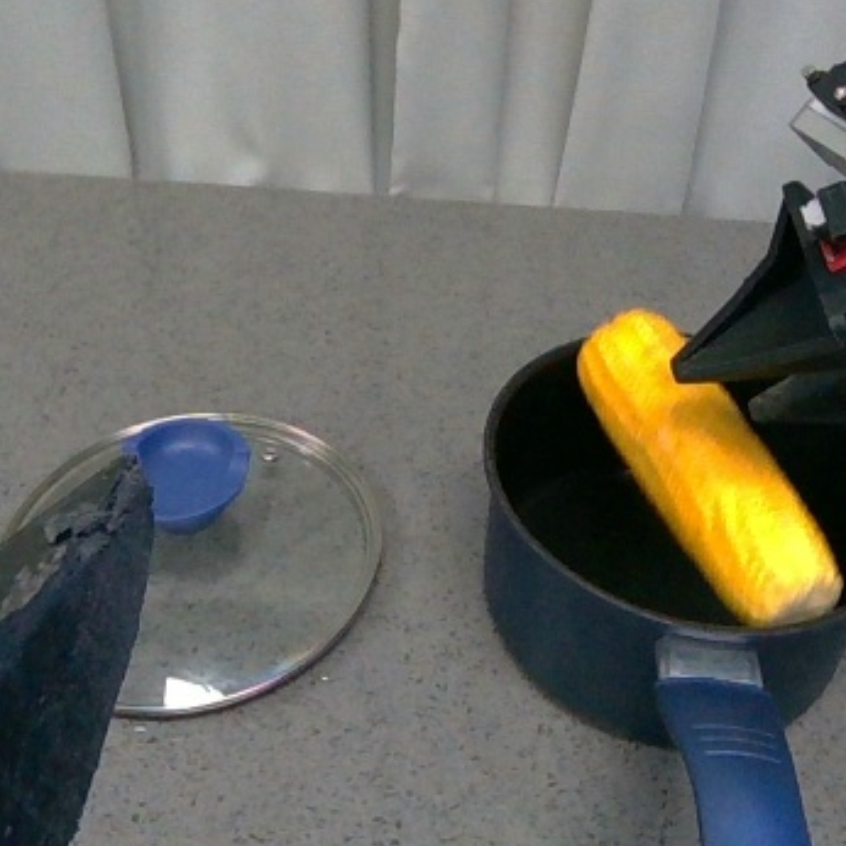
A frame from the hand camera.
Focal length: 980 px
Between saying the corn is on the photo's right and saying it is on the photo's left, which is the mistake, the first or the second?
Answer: The second
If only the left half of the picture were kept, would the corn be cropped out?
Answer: Yes
